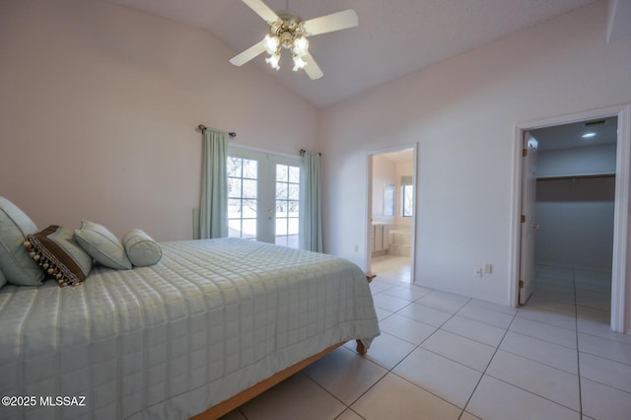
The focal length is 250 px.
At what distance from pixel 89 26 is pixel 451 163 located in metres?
4.48

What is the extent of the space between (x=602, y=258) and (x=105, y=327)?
6725 mm

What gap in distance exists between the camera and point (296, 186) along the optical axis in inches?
184

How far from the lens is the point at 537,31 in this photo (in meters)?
2.64

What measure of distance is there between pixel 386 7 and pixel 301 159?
2.57m

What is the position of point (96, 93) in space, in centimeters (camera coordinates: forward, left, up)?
(271, 239, 128)

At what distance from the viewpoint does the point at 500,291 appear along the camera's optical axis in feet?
9.57

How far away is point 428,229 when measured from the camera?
3512 millimetres

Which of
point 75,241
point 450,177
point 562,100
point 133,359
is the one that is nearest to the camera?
point 133,359

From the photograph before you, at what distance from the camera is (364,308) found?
183 centimetres

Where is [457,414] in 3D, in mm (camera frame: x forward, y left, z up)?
(1380, -793, -1139)

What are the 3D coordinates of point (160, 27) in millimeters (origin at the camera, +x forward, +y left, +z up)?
(3086, 1934, 2277)

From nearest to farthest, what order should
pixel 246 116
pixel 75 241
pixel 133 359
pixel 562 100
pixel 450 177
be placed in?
1. pixel 133 359
2. pixel 75 241
3. pixel 562 100
4. pixel 450 177
5. pixel 246 116

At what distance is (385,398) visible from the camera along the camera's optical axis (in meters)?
1.49

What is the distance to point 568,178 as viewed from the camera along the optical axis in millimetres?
4660

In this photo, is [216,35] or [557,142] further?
[557,142]

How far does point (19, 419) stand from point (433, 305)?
3167mm

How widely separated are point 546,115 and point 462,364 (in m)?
2.64

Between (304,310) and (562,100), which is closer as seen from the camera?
(304,310)

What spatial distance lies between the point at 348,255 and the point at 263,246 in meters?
2.46

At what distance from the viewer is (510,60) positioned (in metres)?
2.81

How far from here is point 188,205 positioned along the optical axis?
336cm

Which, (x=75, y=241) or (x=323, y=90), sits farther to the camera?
(x=323, y=90)
